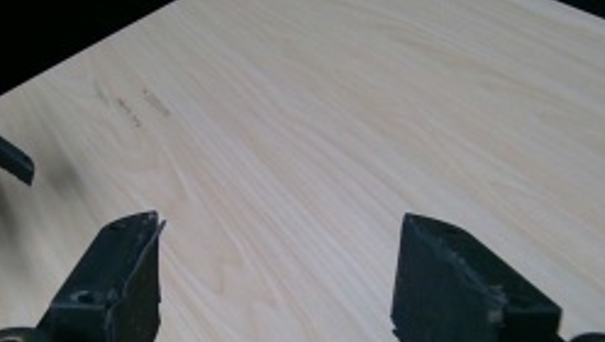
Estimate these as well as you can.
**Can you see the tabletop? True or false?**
True

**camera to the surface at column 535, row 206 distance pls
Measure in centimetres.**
34.5

